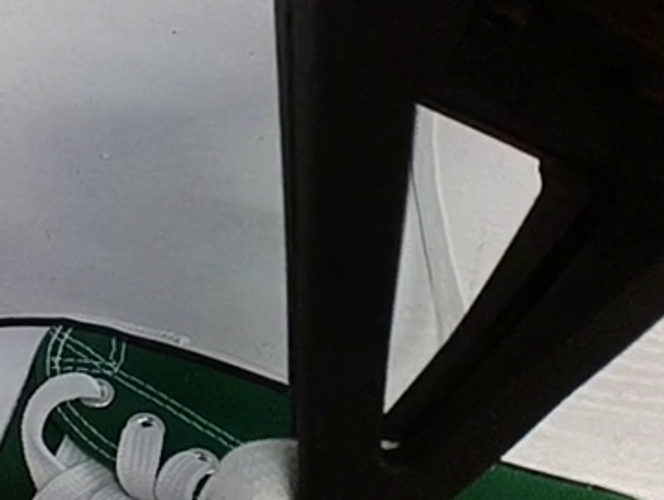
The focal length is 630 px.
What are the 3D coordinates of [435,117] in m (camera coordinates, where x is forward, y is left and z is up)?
(0.251, -0.043, 0.053)

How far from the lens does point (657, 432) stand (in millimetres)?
198

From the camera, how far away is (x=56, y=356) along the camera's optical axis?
157 mm

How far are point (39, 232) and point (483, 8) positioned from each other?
0.202 meters

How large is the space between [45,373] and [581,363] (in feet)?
0.436

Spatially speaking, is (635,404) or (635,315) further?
(635,404)

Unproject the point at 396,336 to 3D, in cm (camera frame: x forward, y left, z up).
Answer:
(20.7, -2.2, -2.8)

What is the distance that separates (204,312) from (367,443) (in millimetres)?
138

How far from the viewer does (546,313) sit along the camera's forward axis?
0.077 m

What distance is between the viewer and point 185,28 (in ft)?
0.871

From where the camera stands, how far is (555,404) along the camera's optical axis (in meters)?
0.077

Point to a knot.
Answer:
(250, 487)

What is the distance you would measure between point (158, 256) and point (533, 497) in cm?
14.4

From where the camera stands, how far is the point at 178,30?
26.5cm

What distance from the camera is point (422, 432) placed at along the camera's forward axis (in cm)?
8.2

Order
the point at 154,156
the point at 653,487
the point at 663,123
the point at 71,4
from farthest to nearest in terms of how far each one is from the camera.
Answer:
the point at 71,4, the point at 154,156, the point at 653,487, the point at 663,123

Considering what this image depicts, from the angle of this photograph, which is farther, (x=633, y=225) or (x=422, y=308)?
(x=422, y=308)

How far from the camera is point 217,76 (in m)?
0.253
